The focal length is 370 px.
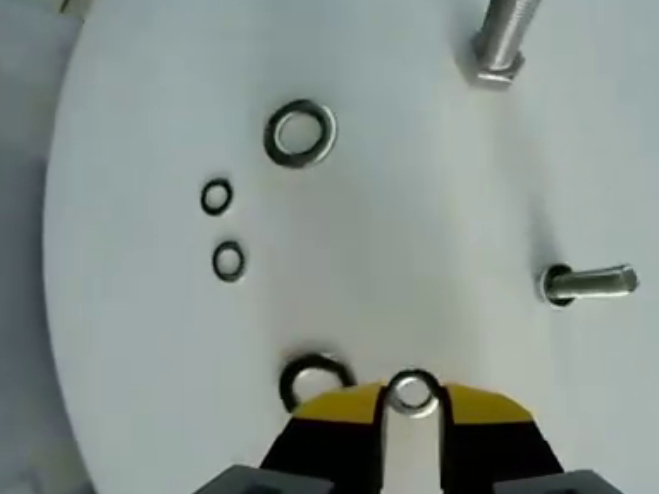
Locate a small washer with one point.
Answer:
[415, 398]

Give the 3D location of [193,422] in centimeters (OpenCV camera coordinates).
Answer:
(-7.4, 9.0, 16.5)

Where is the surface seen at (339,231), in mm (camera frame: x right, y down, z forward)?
(5, -7, 163)

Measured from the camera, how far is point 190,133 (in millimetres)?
186

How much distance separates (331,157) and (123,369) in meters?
0.17

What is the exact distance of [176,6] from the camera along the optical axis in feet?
0.69

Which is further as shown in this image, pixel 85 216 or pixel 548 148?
pixel 85 216

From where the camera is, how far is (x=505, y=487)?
0.182ft

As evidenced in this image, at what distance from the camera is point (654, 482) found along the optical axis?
11.1 cm

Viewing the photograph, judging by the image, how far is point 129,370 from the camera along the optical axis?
176 millimetres

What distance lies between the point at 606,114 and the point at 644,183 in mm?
44

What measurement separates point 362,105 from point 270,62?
0.06m

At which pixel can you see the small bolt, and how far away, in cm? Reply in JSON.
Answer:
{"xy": [591, 281], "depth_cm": 10.6}

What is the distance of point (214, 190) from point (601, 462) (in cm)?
24.4

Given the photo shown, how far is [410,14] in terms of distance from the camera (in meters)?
0.17

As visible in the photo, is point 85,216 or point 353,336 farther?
point 85,216

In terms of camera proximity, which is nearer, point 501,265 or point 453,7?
point 501,265

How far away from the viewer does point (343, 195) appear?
16.5cm

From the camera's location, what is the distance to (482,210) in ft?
0.50
